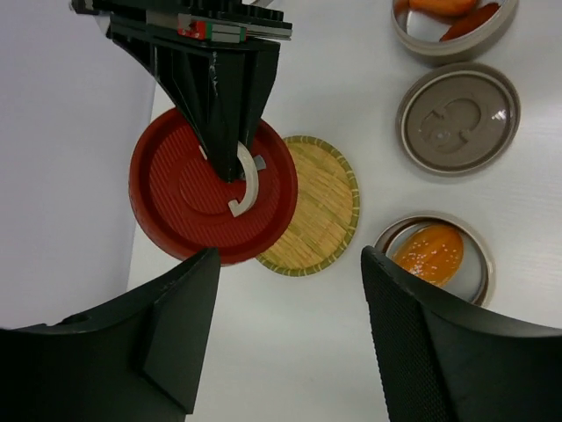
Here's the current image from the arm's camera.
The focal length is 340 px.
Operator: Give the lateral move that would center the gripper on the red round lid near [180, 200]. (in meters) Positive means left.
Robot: 0.070
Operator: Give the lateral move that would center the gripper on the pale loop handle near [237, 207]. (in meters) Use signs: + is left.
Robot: 0.033
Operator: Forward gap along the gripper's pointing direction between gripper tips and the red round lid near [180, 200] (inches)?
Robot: 2.6
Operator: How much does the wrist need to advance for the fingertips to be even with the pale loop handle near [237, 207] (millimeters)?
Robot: 66
